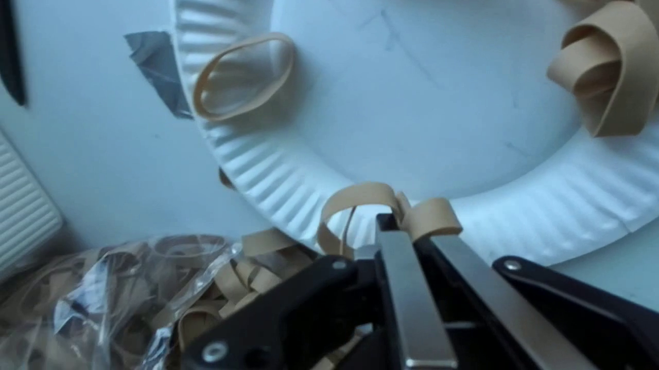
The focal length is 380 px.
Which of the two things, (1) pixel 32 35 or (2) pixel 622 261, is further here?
(1) pixel 32 35

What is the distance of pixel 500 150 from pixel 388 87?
0.059 meters

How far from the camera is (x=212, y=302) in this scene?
0.267 metres

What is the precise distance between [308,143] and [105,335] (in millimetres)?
177

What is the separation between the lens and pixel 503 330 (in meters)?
0.086

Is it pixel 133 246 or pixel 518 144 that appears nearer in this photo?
pixel 518 144

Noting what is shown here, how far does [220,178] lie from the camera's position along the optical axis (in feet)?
0.734

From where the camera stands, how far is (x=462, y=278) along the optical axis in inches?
4.36

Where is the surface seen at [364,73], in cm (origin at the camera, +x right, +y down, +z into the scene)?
(1.5, -5.3, 17.4)

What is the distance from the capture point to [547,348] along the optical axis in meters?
0.076

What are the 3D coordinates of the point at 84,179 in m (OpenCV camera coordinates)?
(-0.178, -0.006, 0.273)

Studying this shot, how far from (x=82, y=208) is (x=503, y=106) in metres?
0.299

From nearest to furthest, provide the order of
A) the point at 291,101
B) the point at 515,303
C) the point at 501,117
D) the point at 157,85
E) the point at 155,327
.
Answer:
the point at 515,303
the point at 501,117
the point at 291,101
the point at 157,85
the point at 155,327

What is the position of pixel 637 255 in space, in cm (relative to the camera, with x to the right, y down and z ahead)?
(14.7, 3.3, 18.2)

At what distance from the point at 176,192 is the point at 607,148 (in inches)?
9.45

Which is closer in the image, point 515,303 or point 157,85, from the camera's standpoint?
point 515,303

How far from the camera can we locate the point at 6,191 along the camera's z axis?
0.266 m

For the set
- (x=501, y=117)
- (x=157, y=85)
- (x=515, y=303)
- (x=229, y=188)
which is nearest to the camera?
(x=515, y=303)

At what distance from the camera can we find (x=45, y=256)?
1.020 ft

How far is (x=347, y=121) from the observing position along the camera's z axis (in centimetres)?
18.8

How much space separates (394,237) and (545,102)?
8.9cm

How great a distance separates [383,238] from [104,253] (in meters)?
0.206

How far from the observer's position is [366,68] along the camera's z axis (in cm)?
17.3
